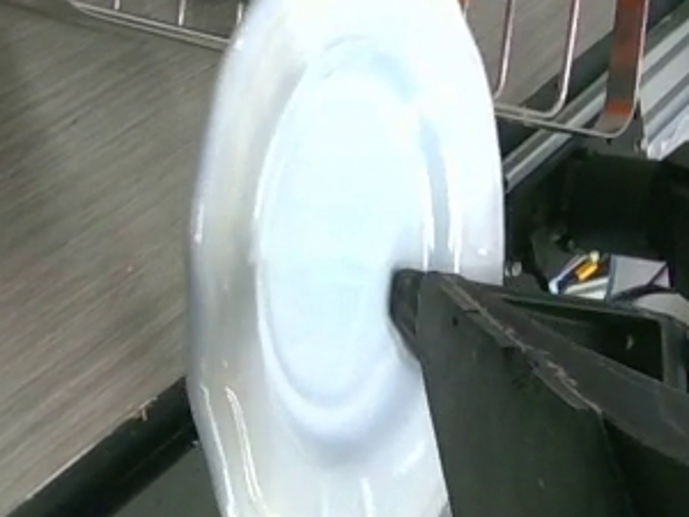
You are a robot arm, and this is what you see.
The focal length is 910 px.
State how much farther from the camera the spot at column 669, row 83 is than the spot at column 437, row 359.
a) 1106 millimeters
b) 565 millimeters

b)

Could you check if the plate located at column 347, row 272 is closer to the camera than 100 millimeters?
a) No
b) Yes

a)

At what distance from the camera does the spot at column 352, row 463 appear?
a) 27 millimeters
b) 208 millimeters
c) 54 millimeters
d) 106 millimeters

b)

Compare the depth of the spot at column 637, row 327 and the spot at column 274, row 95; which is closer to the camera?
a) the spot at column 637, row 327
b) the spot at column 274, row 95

b)

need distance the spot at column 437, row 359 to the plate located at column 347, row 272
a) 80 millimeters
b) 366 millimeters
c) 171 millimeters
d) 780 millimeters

a)

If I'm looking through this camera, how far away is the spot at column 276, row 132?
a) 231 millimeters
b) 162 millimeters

b)

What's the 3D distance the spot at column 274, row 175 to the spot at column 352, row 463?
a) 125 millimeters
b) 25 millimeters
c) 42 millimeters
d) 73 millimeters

d)

